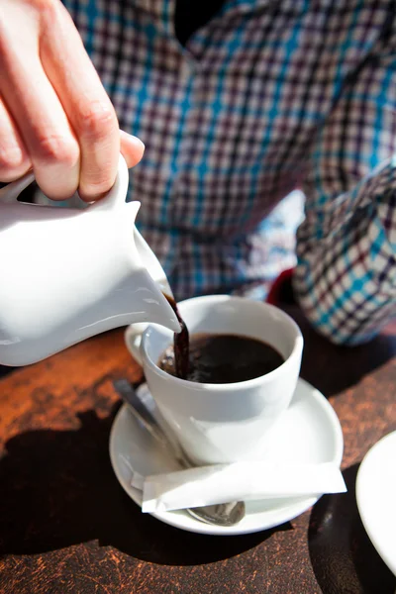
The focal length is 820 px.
The estimated width of the white coffee cup at (223, 404) is 0.09 metres.
The estimated length of the cup rim at (231, 384) is 0.09 metres.
In camera coordinates, the cup rim at (231, 384) has a depth of 0.43 metres.
The real-world length of the white saucer at (286, 445) comes to approximately 0.14 metres.
The estimated length of the black coffee at (221, 358) is 0.08 metres.
